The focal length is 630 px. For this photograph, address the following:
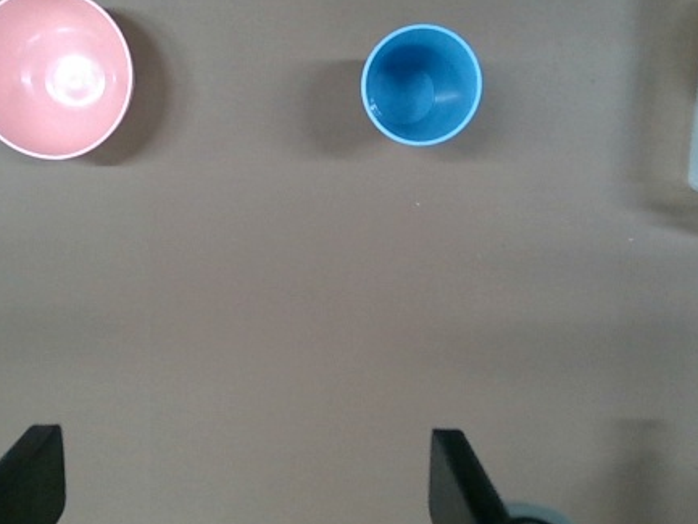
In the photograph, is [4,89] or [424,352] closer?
[4,89]

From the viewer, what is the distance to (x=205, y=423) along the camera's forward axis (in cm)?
58.9

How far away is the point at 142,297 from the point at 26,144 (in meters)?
0.167

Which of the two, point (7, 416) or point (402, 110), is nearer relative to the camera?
point (402, 110)

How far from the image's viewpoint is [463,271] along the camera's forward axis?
1.860ft

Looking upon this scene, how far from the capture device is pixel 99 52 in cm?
50.0

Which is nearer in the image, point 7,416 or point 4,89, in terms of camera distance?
point 4,89

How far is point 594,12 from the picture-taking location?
523 mm

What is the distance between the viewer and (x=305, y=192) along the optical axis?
546 millimetres

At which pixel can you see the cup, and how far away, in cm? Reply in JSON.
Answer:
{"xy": [419, 86], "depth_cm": 52.8}

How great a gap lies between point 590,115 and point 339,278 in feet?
0.844

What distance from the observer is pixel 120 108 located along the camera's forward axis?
1.606 ft

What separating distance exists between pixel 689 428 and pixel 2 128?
2.159 ft

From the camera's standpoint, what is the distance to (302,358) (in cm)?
57.8

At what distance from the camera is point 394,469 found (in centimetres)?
60.5

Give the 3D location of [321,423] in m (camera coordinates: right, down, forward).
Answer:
(-0.027, 0.149, 0.593)

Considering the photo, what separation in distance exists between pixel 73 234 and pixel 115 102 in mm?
130

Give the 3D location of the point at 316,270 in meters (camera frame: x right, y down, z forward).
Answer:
(-0.030, 0.007, 0.562)
